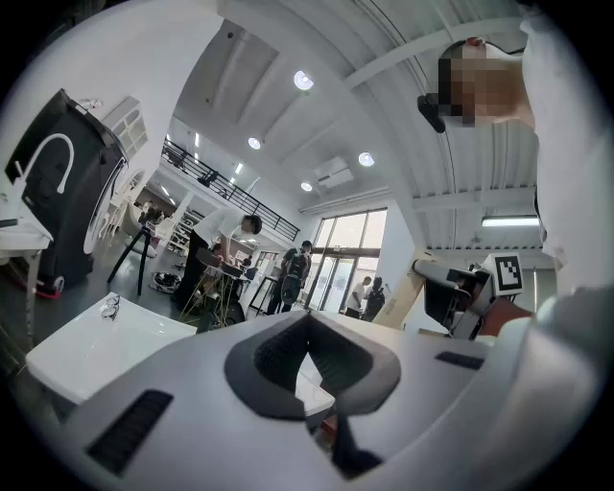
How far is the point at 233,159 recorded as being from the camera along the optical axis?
6.042 meters

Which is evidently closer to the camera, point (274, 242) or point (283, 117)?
point (283, 117)

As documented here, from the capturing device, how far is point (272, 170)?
6.536m

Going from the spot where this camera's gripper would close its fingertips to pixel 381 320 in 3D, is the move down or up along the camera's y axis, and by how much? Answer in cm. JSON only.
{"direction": "down", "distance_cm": 8.0}

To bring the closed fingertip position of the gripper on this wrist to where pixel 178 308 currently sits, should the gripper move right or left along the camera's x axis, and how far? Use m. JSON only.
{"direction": "left", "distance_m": 1.448}

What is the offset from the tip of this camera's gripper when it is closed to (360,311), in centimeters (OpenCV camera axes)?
(116.7, 145.3, 278.5)

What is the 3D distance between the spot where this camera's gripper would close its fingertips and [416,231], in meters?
3.036

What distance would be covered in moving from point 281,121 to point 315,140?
150.1 centimetres

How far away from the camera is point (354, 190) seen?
5.602 metres

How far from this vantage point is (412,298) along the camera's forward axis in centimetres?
19.9

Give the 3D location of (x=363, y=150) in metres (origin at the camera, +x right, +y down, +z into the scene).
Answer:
(1.985, -3.264, 4.399)

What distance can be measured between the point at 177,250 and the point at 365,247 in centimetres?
724.7

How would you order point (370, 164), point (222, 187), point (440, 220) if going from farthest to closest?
point (222, 187) > point (370, 164) > point (440, 220)

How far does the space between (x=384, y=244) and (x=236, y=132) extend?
7330 millimetres

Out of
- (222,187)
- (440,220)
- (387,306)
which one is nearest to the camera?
(387,306)

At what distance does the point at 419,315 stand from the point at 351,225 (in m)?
3.924

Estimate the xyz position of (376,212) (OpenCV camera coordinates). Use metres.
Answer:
(2.651, -1.151, 5.123)

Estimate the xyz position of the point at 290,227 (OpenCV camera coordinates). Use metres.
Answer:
(-0.838, -0.764, 7.321)

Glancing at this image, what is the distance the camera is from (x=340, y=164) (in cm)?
481.7

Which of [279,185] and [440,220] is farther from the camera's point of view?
[279,185]

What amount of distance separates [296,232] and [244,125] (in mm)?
5618

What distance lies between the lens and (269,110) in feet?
13.598

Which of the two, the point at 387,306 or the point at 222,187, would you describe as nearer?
the point at 387,306

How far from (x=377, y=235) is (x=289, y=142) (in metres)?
5.010

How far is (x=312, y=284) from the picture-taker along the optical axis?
5399 mm

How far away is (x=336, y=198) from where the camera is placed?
608.6 centimetres

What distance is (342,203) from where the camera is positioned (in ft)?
19.496
